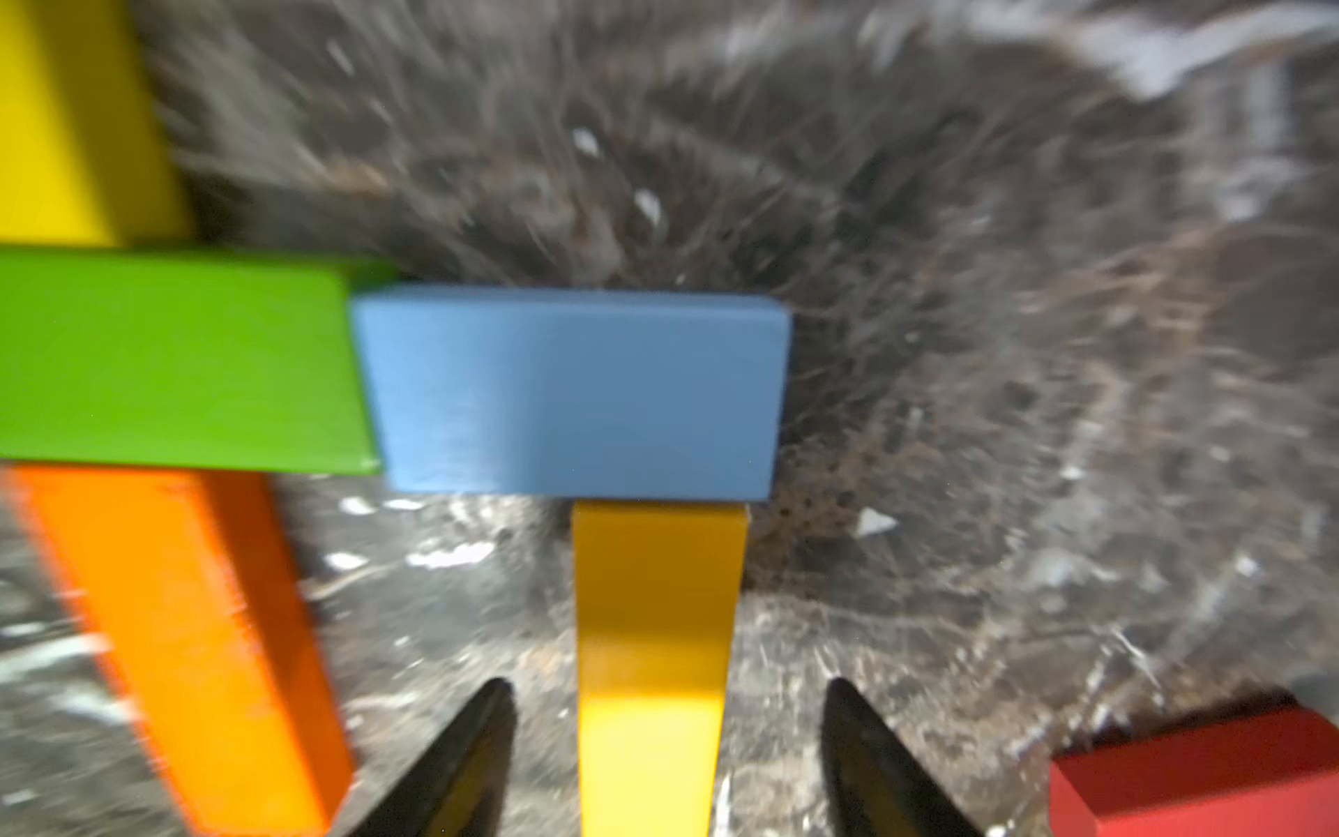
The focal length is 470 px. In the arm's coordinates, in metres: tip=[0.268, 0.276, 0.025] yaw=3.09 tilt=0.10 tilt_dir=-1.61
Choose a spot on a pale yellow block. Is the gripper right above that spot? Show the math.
Pale yellow block: pixel (657, 553)
Going straight down, the gripper lands at: (666, 695)
Error right in the picture ≈ -0.002 m
Error up in the picture ≈ 0.034 m
Picture right, in the arm's axes = (cos(yaw), sin(yaw)) = (cos(3.09), sin(3.09)) = (-0.999, 0.052)
Picture up, in the arm's axes = (-sin(yaw), cos(yaw)) = (-0.052, -0.999)
Move = error right × picture right + error up × picture up = -0.002 × (-0.999, 0.052) + 0.034 × (-0.052, -0.999) = (0.000, -0.034) m
Goal = tip + move = (0.268, 0.276) + (0.000, -0.034) = (0.268, 0.242) m
Distance to move = √(0.000² + (-0.034)²) = 0.034 m
Lined up (within 0.02 m)? 0.034 ≥ 0.02, so no
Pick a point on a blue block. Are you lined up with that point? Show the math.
Blue block: pixel (560, 393)
Going straight down, the gripper lands at: (666, 695)
Error right in the picture ≈ -0.016 m
Error up in the picture ≈ 0.060 m
Picture right, in the arm's axes = (cos(yaw), sin(yaw)) = (cos(3.09), sin(3.09)) = (-0.999, 0.052)
Picture up, in the arm's axes = (-sin(yaw), cos(yaw)) = (-0.052, -0.999)
Move = error right × picture right + error up × picture up = -0.016 × (-0.999, 0.052) + 0.060 × (-0.052, -0.999) = (0.013, -0.061) m
Goal = tip + move = (0.268, 0.276) + (0.013, -0.061) = (0.281, 0.215) m
Distance to move = √(0.013² + (-0.061)²) = 0.062 m
Lined up (within 0.02 m)? 0.062 ≥ 0.02, so no
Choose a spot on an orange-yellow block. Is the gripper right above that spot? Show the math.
Orange-yellow block: pixel (164, 550)
Going straight down, the gripper lands at: (666, 695)
Error right in the picture ≈ -0.085 m
Error up in the picture ≈ 0.034 m
Picture right, in the arm's axes = (cos(yaw), sin(yaw)) = (cos(3.09), sin(3.09)) = (-0.999, 0.052)
Picture up, in the arm's axes = (-sin(yaw), cos(yaw)) = (-0.052, -0.999)
Move = error right × picture right + error up × picture up = -0.085 × (-0.999, 0.052) + 0.034 × (-0.052, -0.999) = (0.083, -0.038) m
Goal = tip + move = (0.268, 0.276) + (0.083, -0.038) = (0.351, 0.238) m
Distance to move = √(0.083² + (-0.038)²) = 0.091 m
Lined up (within 0.02 m)? 0.091 ≥ 0.02, so no
